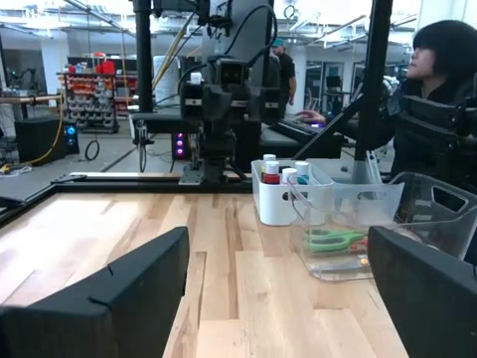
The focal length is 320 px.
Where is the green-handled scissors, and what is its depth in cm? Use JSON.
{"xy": [324, 240], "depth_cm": 52.6}
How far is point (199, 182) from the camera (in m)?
0.788
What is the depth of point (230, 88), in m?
0.590
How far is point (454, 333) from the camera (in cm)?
6.9
